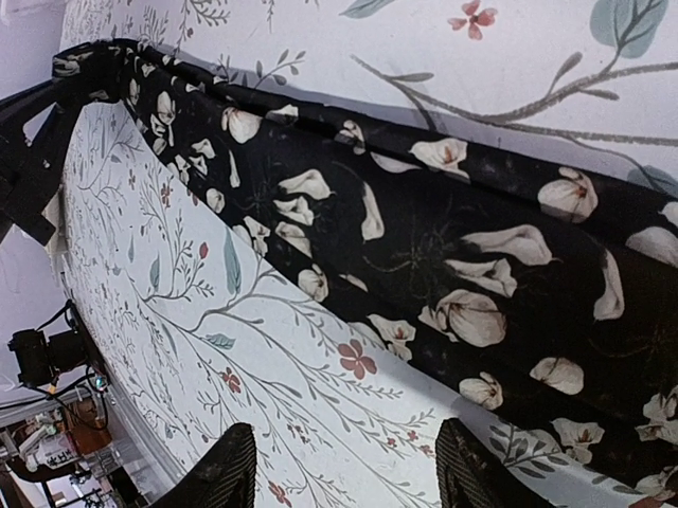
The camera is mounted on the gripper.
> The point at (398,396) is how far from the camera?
around 10.4 cm
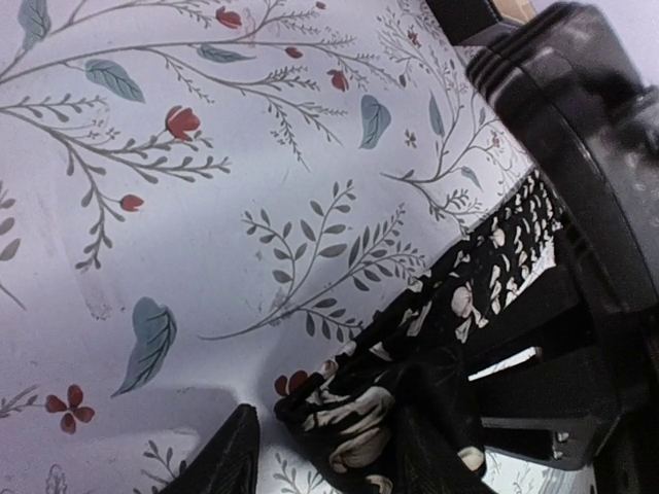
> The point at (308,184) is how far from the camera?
around 12.5 cm
